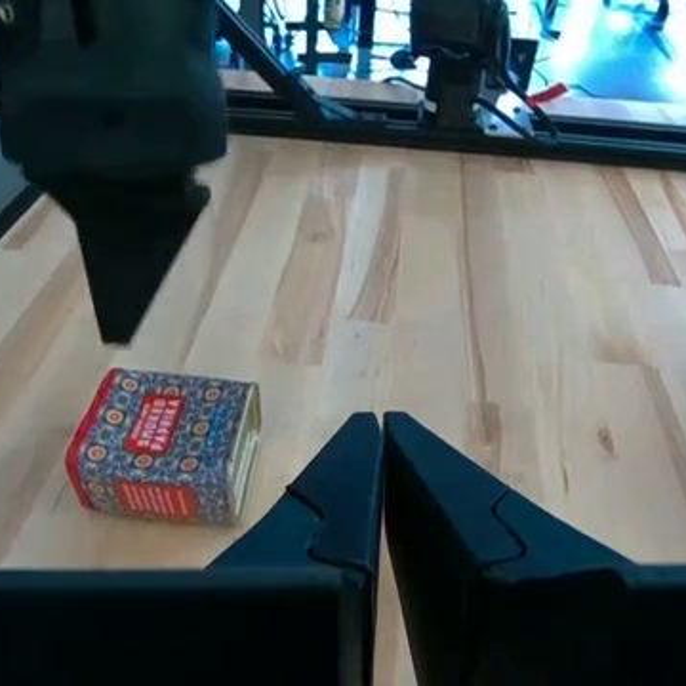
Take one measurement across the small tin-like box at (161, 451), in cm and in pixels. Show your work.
Physical size ≈ 7.3 cm
Endpoints: (153, 518), (171, 374)
Apparent size = √((171 - 153)² + (518 - 374)²) = 145 px
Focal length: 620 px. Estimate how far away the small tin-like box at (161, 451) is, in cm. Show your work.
Distance from the camera = focal length · physical size / apparent size = 620 · 7.3 / 145 = 31.2 cm
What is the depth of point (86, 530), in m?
0.306
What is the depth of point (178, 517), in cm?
30.2
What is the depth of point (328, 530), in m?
0.066
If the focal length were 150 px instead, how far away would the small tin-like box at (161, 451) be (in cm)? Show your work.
Distance from the camera = focal length · physical size / apparent size = 150 · 7.3 / 145 = 7.6 cm
